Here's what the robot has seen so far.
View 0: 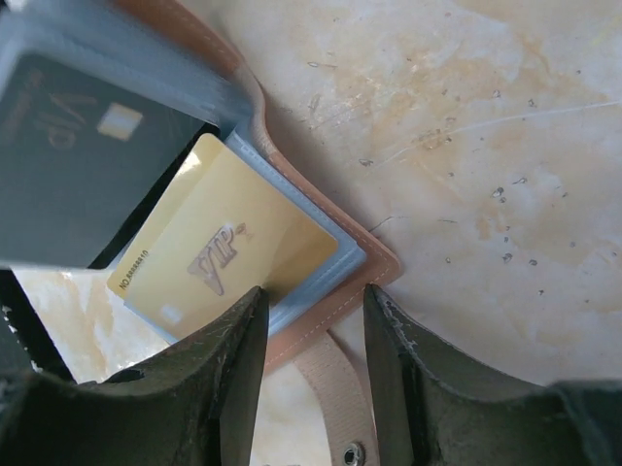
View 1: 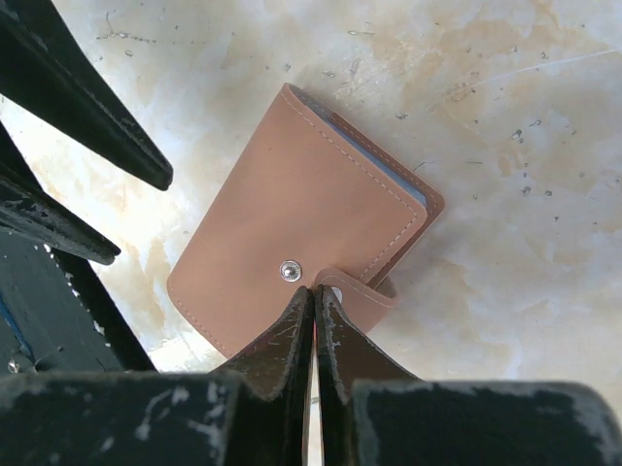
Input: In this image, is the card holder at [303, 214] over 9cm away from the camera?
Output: yes
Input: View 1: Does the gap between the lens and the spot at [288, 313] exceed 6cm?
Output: yes
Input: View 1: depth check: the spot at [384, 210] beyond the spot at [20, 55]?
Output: yes
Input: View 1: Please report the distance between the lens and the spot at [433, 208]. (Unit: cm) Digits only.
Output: 16.6
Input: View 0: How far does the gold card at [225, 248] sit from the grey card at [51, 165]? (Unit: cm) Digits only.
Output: 5.8
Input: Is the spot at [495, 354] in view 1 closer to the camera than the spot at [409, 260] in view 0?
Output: no
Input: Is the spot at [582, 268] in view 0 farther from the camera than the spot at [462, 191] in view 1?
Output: no
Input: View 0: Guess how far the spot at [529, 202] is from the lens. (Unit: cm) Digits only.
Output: 12.5
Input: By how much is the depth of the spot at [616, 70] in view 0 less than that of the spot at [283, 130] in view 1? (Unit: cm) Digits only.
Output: 4.3
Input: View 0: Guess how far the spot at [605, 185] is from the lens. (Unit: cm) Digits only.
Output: 11.7
